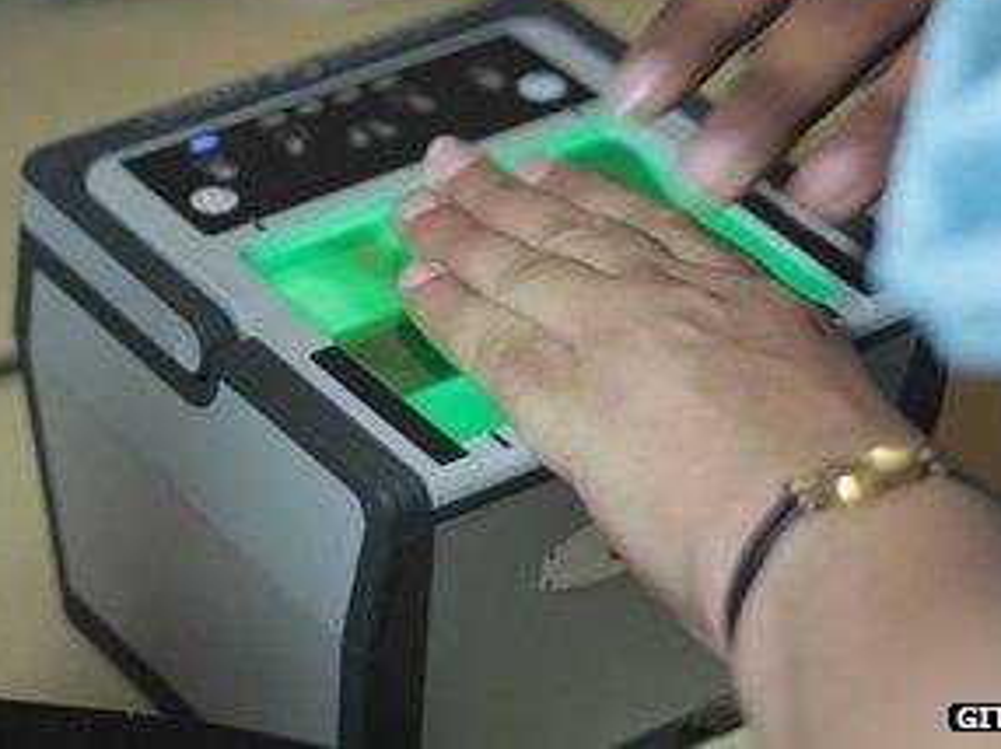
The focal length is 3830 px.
Point <82, 621> and the biometric scanner device near <341, 414> are 177 millimetres apart.
Between point <64, 274> and point <75, 99>, the one that comes first in depth is point <64, 274>.
The photo places point <281, 288> at a depth of 975 millimetres.
Relative to the camera, the biometric scanner device sits at a depth of 931 millimetres.
